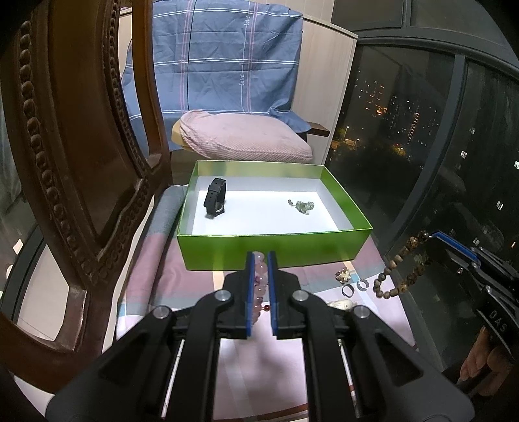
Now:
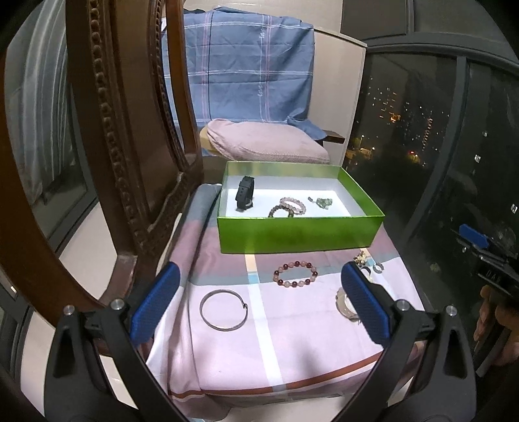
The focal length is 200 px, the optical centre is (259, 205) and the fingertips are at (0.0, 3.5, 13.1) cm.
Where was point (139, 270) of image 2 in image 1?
[91, 305]
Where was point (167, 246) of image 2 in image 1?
[126, 266]
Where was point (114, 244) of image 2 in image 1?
[64, 275]
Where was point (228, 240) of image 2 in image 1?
[192, 257]
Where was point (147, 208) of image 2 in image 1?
[94, 232]
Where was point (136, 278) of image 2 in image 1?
[88, 315]
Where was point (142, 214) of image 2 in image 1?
[87, 241]
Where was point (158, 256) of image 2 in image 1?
[114, 282]
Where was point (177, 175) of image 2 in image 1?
[135, 182]
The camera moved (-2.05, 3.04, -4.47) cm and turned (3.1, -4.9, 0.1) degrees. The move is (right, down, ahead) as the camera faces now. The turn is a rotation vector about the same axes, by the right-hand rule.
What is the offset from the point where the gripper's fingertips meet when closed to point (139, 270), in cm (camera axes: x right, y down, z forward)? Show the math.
In image 1: (91, 305)
Lens distortion: too large to triangulate
Estimated depth: about 16.2 cm
Right of the camera: about -11.7 cm
Down from the camera: about 6.3 cm
From the fingertips = (right, down, depth) - fingertips = (-11.7, 6.3, 16.2) - (0.0, 3.5, 13.1) = (-11.7, 2.8, 3.1) cm
Would the fingertips close on that exact spot? no
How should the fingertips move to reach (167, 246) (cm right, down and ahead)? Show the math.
In image 1: (126, 266)
Lens distortion: too large to triangulate
Estimated depth: about 23.2 cm
Right of the camera: about -11.8 cm
Down from the camera: about 5.2 cm
From the fingertips = (right, down, depth) - fingertips = (-11.8, 5.2, 23.2) - (0.0, 3.5, 13.1) = (-11.8, 1.7, 10.1) cm
Would the fingertips close on that exact spot? no
